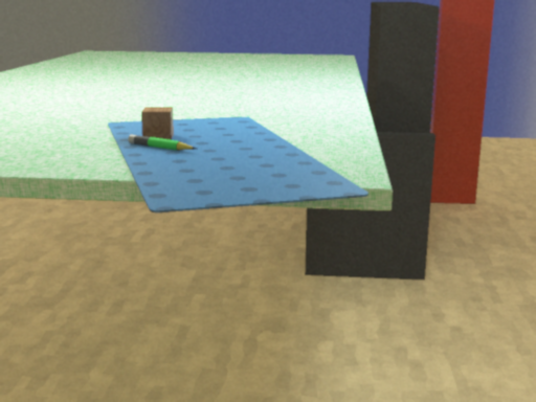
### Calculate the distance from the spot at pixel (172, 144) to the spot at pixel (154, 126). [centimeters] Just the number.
8

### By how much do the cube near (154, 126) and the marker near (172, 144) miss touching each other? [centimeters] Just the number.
2

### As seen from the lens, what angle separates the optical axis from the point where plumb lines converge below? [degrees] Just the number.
74

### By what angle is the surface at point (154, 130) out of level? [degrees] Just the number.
90

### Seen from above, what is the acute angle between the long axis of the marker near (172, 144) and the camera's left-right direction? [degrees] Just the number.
31

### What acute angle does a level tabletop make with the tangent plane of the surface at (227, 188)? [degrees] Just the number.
0

